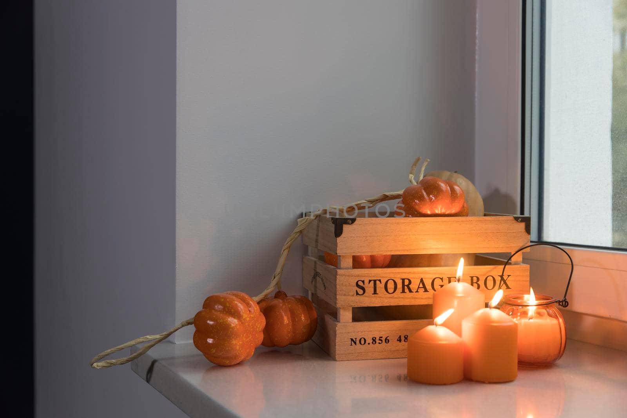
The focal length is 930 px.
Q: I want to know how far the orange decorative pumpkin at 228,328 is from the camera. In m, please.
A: 0.988 m
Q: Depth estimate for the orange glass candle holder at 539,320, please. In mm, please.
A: 1011 mm
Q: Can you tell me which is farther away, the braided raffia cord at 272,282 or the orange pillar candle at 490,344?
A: the braided raffia cord
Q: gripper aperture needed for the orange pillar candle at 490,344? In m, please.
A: 0.055 m
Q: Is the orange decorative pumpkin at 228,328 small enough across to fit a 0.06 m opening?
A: no
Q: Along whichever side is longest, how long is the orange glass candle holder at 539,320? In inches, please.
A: 5.3 in
